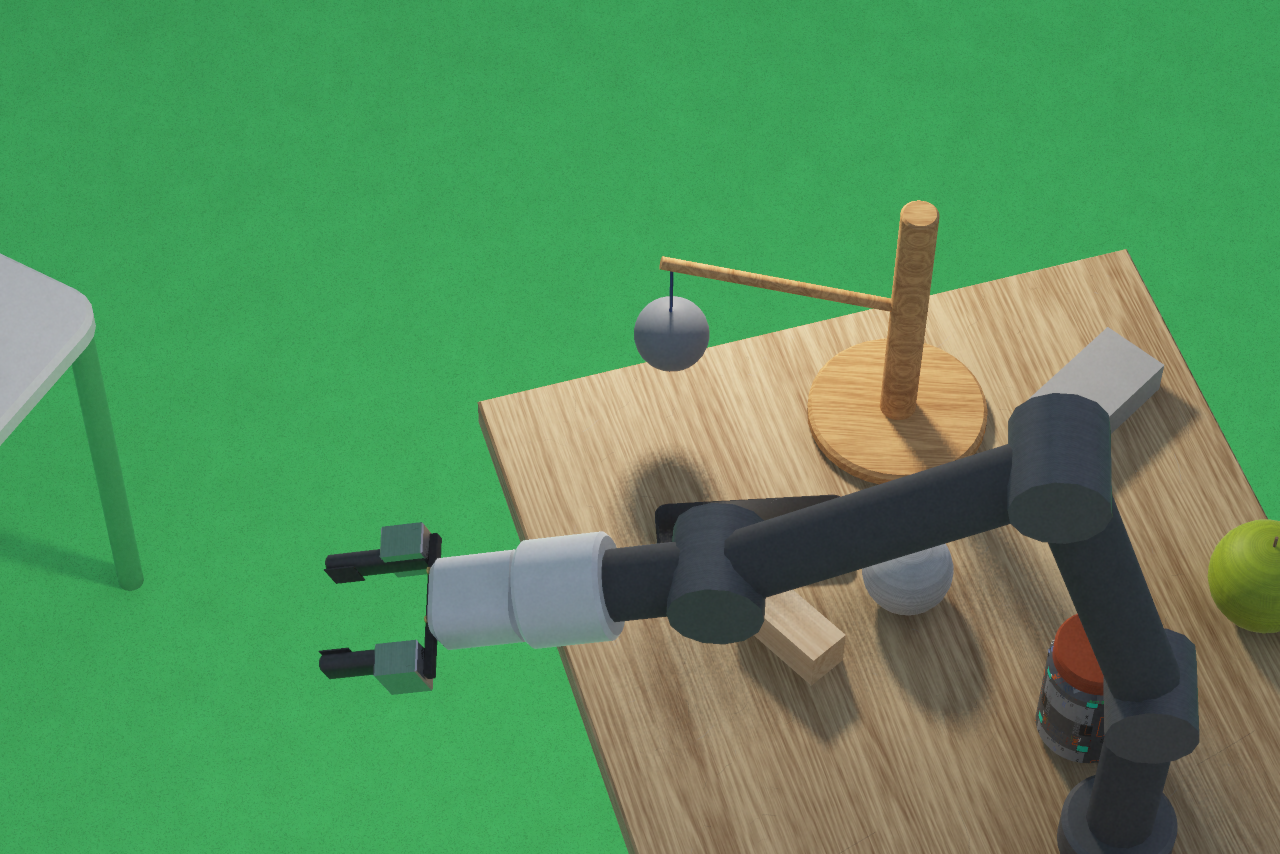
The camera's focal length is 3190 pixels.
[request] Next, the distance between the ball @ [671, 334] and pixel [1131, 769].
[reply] 0.49 metres
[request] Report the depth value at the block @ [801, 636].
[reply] 2.30 metres
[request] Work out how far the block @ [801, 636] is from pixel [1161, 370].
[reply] 0.38 metres
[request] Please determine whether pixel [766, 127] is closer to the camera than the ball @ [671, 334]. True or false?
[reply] False
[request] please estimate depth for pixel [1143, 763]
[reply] 2.10 metres
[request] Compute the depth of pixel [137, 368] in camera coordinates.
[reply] 3.68 metres
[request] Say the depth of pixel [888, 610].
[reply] 2.33 metres
